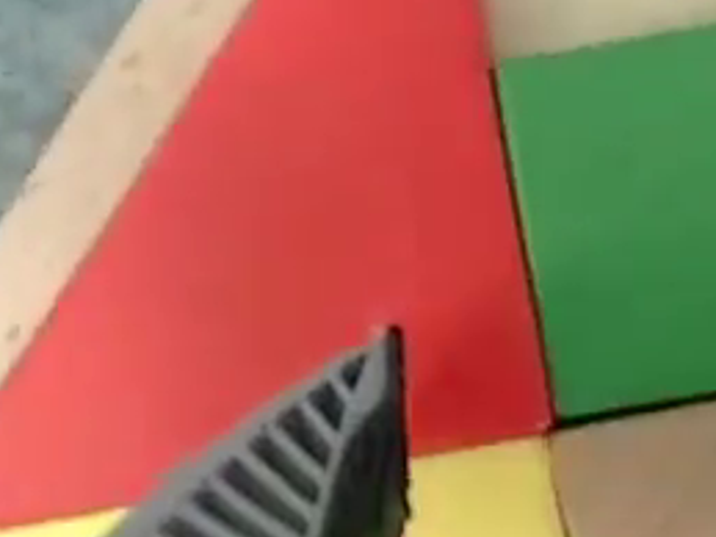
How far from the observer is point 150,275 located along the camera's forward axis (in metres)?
0.133

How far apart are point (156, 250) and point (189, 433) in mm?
19

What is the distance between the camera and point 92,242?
5.28 inches

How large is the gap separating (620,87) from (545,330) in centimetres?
2.5

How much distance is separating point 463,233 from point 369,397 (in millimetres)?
22

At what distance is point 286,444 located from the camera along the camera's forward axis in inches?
4.22

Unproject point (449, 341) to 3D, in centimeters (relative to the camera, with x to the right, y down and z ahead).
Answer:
(0.9, 0.7, 12.6)

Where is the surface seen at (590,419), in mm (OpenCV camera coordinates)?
(24, 15, 126)

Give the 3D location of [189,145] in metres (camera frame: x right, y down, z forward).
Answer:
(-0.017, -0.013, 0.131)

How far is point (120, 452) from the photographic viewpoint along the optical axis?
13.5cm

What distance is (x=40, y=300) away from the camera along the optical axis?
136 mm

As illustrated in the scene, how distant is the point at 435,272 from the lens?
0.413 feet

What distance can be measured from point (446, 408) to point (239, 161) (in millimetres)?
33

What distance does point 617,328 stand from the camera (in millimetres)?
121

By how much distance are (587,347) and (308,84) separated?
0.127ft

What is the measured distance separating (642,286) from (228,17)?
50mm

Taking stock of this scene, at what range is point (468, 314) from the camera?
0.125 m

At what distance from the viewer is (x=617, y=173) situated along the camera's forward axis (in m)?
0.120
